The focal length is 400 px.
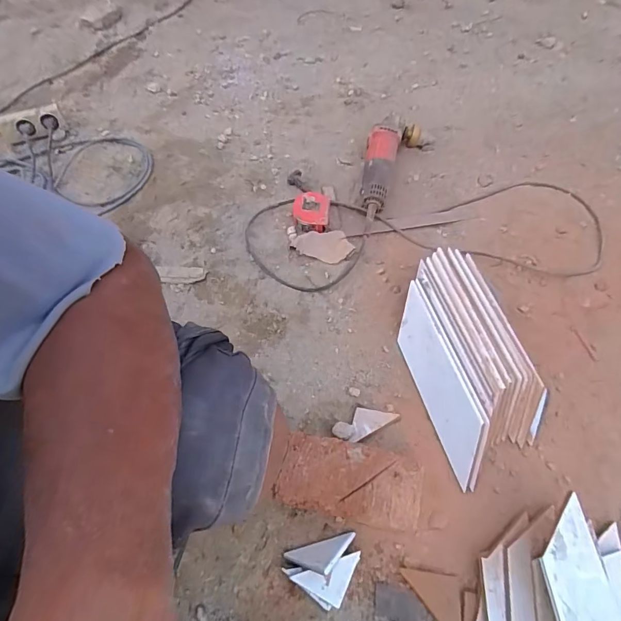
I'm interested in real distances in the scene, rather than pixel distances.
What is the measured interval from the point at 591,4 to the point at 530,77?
55.6 cm

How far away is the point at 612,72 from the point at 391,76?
1.846ft

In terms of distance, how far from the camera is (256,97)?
3.395ft

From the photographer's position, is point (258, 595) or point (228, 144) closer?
point (258, 595)

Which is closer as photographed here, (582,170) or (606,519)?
(606,519)

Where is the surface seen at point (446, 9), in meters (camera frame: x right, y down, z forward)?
(0.433, -0.956, 1.263)

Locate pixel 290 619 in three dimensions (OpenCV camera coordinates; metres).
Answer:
(-0.025, 0.381, 0.490)

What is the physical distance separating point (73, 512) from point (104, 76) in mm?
1305

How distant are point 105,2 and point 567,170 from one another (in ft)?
4.94

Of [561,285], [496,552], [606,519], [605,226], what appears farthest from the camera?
[605,226]

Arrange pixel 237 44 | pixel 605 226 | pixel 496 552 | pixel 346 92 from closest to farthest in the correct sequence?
1. pixel 496 552
2. pixel 605 226
3. pixel 346 92
4. pixel 237 44

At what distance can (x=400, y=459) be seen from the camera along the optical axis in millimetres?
534

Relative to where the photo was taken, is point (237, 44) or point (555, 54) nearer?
point (555, 54)

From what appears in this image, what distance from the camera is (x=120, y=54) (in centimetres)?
121.8

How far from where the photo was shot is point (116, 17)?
1284 mm

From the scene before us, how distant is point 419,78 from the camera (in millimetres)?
1062

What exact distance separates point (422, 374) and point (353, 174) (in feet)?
1.57

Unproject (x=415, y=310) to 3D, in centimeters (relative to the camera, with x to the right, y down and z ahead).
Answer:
(17.1, 0.0, 64.9)

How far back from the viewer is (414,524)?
0.50m

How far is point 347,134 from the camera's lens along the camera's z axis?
942 millimetres

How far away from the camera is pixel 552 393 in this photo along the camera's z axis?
64.0 centimetres

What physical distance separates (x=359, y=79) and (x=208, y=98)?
40.4 centimetres

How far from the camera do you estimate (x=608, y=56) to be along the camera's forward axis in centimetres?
107.5
